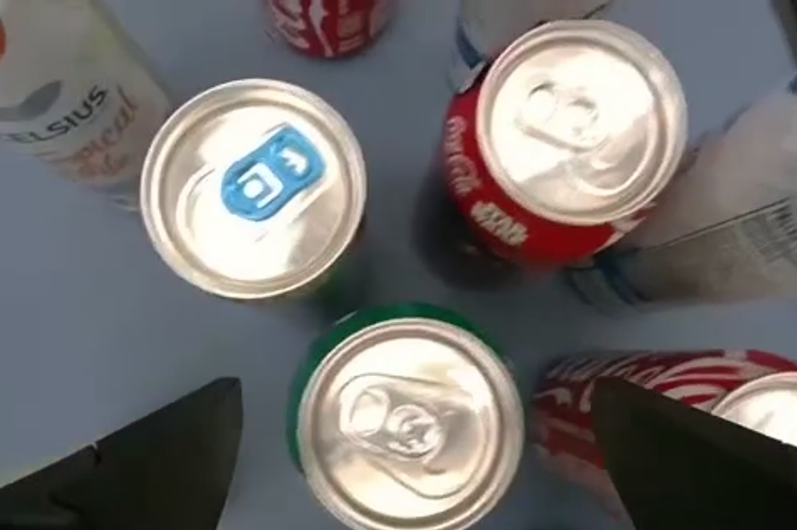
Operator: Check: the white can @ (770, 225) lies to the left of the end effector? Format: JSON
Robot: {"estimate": false}
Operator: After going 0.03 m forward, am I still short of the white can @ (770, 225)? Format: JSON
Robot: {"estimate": true}
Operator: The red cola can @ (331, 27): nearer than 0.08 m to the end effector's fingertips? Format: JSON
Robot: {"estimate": false}
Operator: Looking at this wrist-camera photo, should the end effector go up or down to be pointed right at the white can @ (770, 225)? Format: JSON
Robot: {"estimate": "up"}
